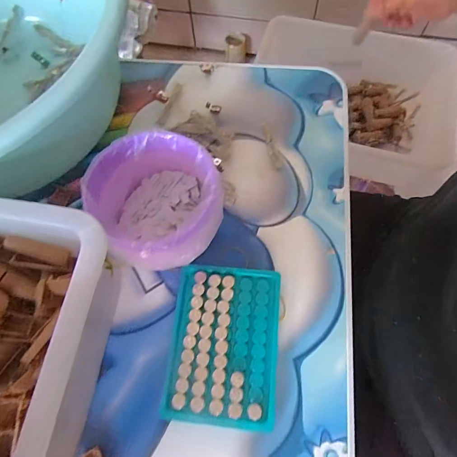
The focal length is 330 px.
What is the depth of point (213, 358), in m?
0.284
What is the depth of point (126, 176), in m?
0.258
